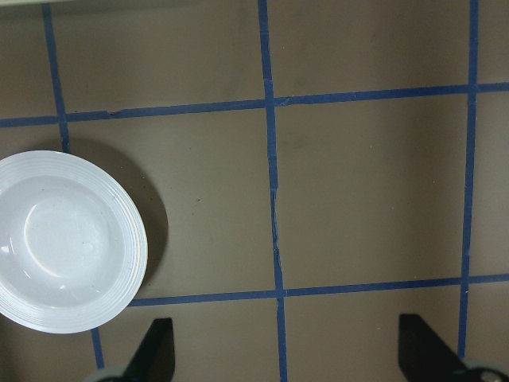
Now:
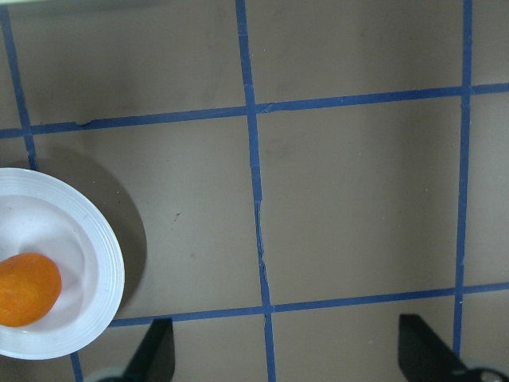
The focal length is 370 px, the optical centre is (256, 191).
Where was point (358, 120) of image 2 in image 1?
[370, 114]
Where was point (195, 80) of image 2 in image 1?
[218, 74]
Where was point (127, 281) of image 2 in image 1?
[149, 261]
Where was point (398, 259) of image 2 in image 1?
[406, 249]
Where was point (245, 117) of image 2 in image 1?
[264, 109]
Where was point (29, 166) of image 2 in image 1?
[62, 150]
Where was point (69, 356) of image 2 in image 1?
[90, 332]
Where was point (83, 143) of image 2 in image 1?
[113, 131]
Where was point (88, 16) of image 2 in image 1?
[123, 13]
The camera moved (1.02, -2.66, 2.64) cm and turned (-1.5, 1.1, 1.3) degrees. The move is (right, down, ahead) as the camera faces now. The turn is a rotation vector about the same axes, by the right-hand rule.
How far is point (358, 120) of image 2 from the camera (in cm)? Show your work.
In image 1: (370, 114)
Lens distortion: small
Corrected for the turn = (370, 114) rotated by (1.5, -1.1, -1.3) degrees = (361, 102)
Parallax in y = 102 - 120 = -18 px
Pixels from centre = 102 - 191 = -89 px
Depth = (focal length × move down - pixels from centre × move ahead) / parallax = (370 × (-2.66) - (-89) × 2.64) / (-18) = (-984.2 - (-234.96)) / (-18) = -749.24 / (-18) = 41.6 cm
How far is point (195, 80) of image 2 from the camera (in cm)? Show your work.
In image 1: (218, 74)
Lens distortion: small
Corrected for the turn = (218, 74) rotated by (1.5, -1.1, -1.3) degrees = (208, 64)
Parallax in y = 64 - 80 = -16 px
Pixels from centre = 64 - 191 = -127 px
Depth = (focal length × move down - pixels from centre × move ahead) / parallax = (370 × (-2.66) - (-127) × 2.64) / (-16) = (-984.2 - (-335.28)) / (-16) = -648.92 / (-16) = 40.6 cm
